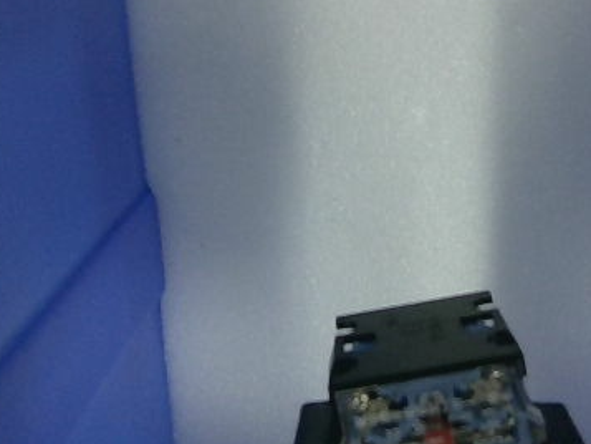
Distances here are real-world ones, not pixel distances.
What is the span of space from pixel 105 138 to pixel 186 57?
0.032 m

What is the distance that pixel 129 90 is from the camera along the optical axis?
0.705ft

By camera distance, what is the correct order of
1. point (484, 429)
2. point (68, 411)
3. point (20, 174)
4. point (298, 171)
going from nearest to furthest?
point (484, 429) < point (20, 174) < point (68, 411) < point (298, 171)

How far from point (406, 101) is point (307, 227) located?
0.049 m

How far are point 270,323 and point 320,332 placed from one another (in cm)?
1.6

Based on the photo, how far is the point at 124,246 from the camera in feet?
0.700

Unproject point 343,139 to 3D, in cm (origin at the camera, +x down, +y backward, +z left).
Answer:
(-2.3, -21.7, -1.4)

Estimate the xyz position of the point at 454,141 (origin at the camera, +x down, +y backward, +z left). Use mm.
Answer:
(-23, -212, -45)

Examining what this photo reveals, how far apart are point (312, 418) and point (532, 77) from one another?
10.9cm

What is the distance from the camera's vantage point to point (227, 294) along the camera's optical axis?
241 mm

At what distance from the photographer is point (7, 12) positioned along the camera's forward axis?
0.504 ft

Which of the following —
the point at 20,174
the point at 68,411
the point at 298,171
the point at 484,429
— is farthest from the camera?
the point at 298,171

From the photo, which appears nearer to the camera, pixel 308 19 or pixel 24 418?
pixel 24 418

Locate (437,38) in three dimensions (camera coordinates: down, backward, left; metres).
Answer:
(-0.049, -0.201, -0.038)

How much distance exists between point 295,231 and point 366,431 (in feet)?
0.332

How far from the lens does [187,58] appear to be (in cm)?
21.3

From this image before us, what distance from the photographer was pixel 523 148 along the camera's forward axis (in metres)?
0.210

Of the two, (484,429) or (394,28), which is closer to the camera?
(484,429)

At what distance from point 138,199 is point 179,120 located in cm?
2.5

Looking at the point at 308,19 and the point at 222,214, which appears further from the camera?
the point at 222,214

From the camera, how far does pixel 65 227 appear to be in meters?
0.182

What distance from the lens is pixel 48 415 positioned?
0.178m

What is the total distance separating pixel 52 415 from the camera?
18.0cm
